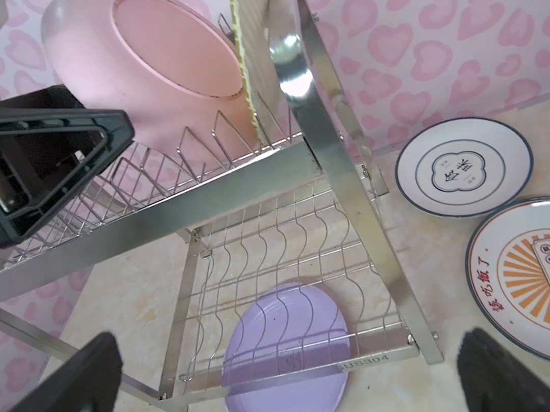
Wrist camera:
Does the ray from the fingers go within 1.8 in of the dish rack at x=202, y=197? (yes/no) No.
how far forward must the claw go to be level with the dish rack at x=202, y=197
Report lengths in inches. 5.3 in.
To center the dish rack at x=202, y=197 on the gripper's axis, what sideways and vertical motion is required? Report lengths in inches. Left by 2.1 in, down by 1.6 in.
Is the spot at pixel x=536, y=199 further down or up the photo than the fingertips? Up.
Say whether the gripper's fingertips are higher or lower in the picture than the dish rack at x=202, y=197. Lower.
